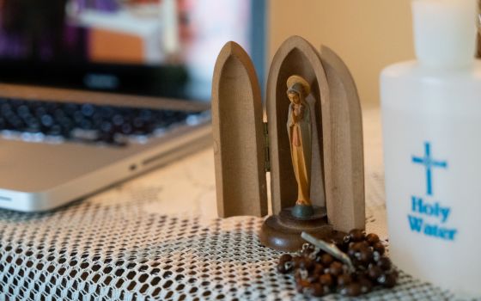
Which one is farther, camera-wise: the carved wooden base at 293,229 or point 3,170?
point 3,170

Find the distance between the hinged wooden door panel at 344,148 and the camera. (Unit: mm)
558

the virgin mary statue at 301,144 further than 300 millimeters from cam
Yes

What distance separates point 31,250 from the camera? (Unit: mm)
605

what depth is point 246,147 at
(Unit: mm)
591

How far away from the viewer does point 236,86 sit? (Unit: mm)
584

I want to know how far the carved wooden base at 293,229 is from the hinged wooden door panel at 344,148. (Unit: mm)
50

